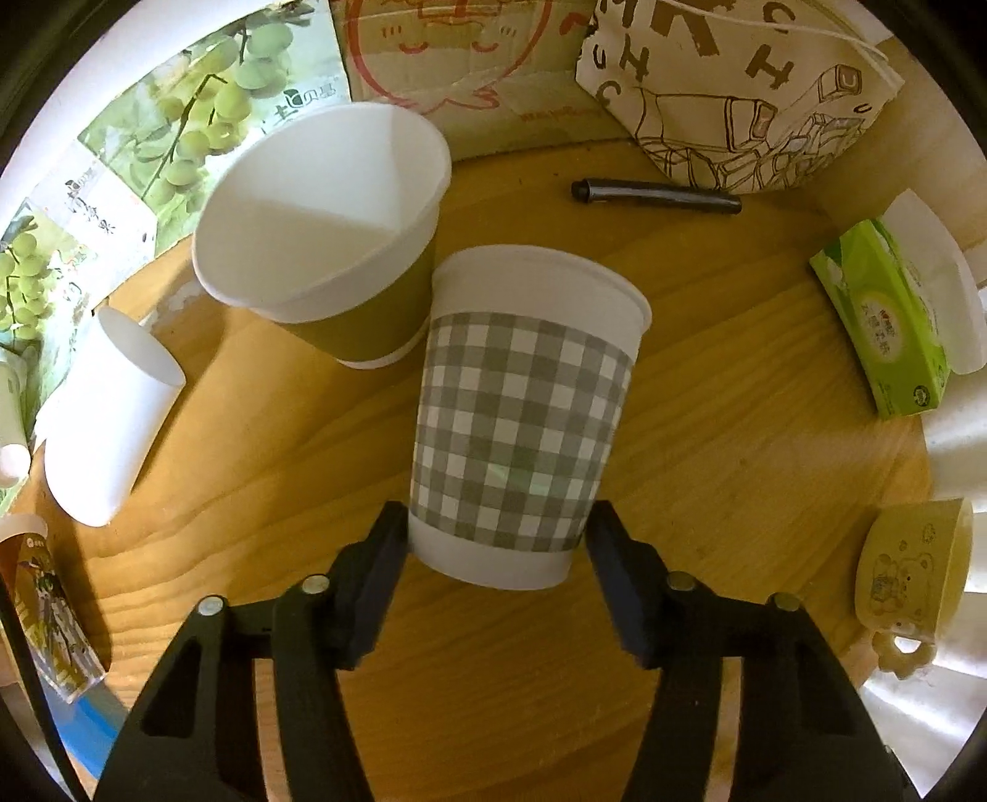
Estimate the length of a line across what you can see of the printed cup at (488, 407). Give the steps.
Actual size ≈ 5.5 cm
Endpoints: (422, 387), (611, 446)
Size in the image = √((611 − 422)² + (446 − 387)²) = 198 px
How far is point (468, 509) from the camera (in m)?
0.092
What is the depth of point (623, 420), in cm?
15.4
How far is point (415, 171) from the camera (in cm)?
7.7
